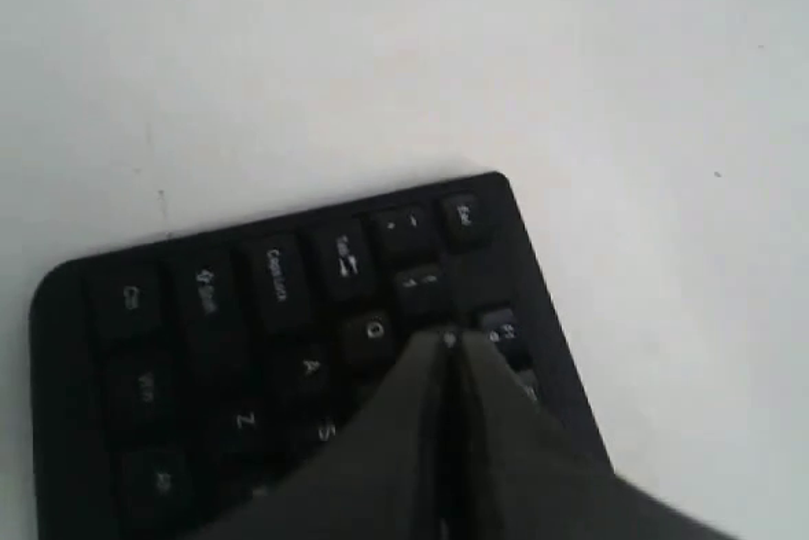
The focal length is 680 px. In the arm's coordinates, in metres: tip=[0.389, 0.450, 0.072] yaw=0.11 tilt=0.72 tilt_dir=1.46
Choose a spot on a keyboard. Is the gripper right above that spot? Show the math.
Keyboard: pixel (199, 363)
Going straight down, the gripper lands at: (383, 435)
Gap right in the picture ≈ -0.051 m
Gap up in the picture ≈ 0.016 m
Picture right, in the arm's axes = (cos(yaw), sin(yaw)) = (cos(0.11), sin(0.11)) = (0.994, 0.110)
Picture up, in the arm's axes = (-sin(yaw), cos(yaw)) = (-0.110, 0.994)
Move = gap right × picture right + gap up × picture up = -0.051 × (0.994, 0.110) + 0.016 × (-0.110, 0.994) = (-0.052, 0.010) m
Target = tip + move = (0.389, 0.450) + (-0.052, 0.010) = (0.337, 0.460) m
Length of the move = √((-0.052)² + 0.010²) = 0.053 m
Lined up (within 0.02 m)? 0.053 ≥ 0.02, so no
